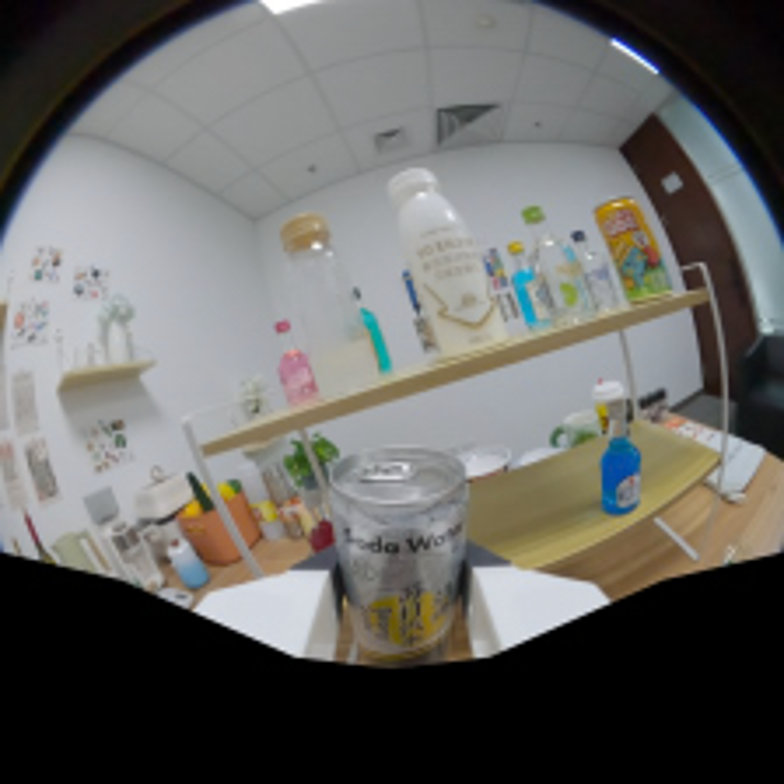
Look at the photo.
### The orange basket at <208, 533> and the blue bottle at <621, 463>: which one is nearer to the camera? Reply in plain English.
Comparing how far the orange basket at <208, 533> and the blue bottle at <621, 463> are from the camera, the nearer is the blue bottle.

